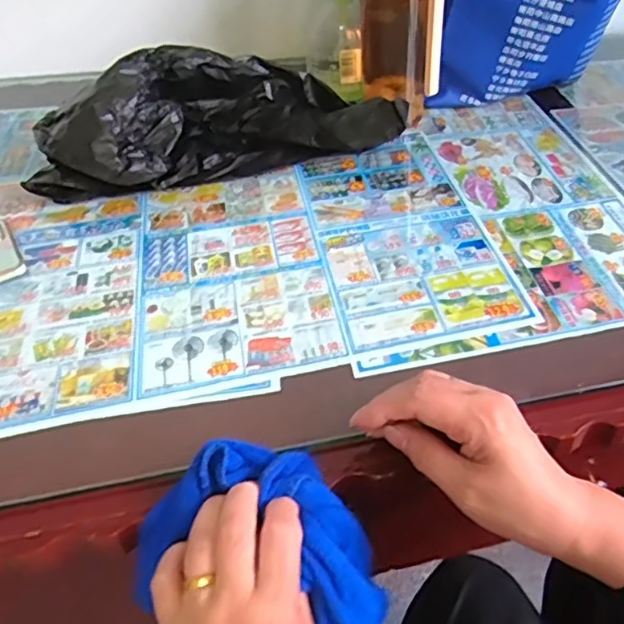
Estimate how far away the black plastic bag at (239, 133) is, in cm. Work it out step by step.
Endpoints: (25, 181), (405, 128)
Actual size ≈ 36.9 cm
Size in pixels = sqrt((405 - 25)^2 + (181 - 128)^2) = 384 px
Focal length ≈ 610 px
Depth = focal length * actual size / size in pixels = 610 * 36.9 / 384 = 58.6 cm
